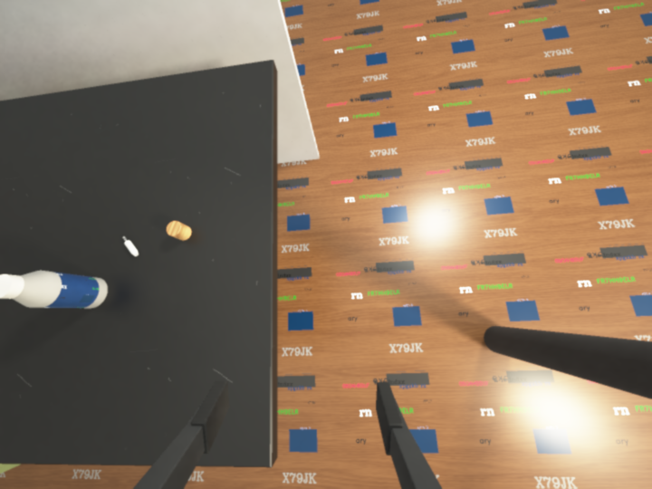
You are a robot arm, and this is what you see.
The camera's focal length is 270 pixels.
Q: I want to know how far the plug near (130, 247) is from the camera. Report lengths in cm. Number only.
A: 45.7
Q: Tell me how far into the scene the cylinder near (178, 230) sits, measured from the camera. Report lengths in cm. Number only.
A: 43.1
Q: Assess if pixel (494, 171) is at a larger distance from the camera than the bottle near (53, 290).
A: Yes
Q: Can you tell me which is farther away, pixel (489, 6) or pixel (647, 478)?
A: pixel (489, 6)
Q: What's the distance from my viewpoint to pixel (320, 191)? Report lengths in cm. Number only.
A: 112.4
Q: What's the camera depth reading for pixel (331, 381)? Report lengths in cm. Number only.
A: 93.9
